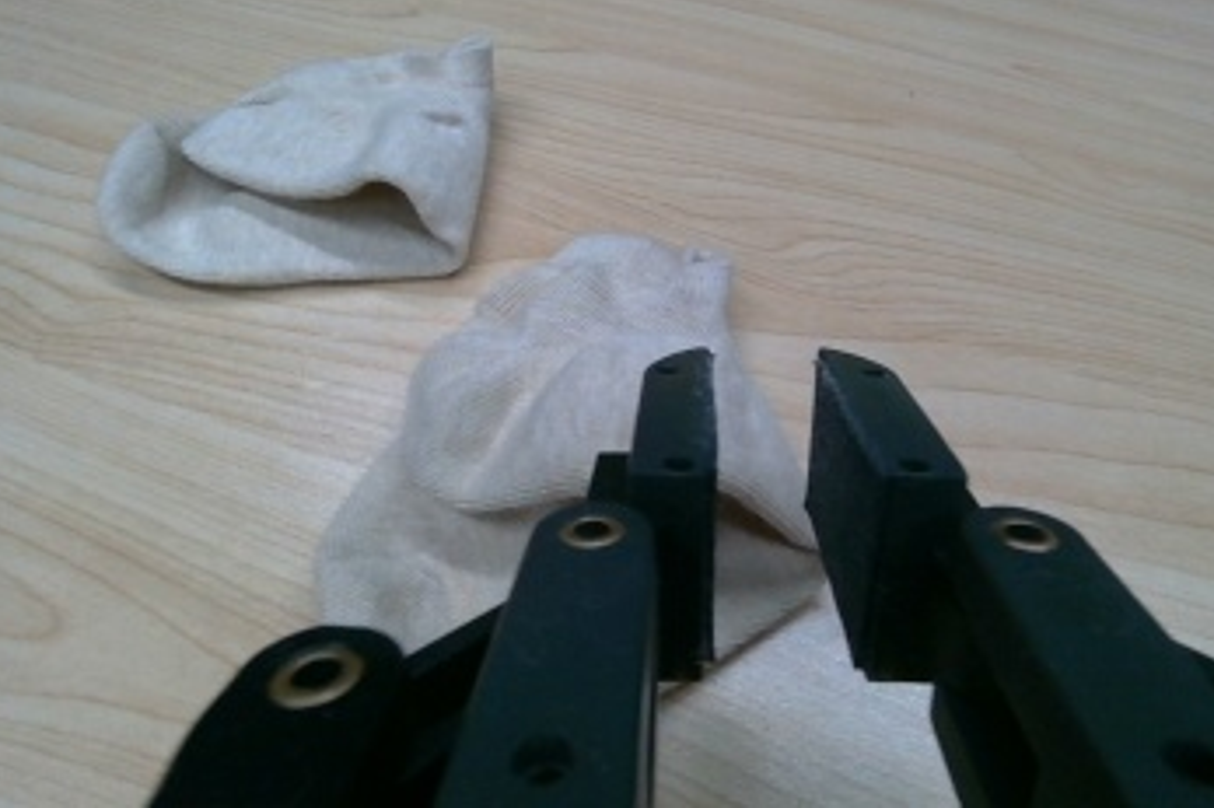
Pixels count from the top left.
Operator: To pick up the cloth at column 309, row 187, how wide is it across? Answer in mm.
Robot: 92
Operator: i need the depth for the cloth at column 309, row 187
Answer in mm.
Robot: 185
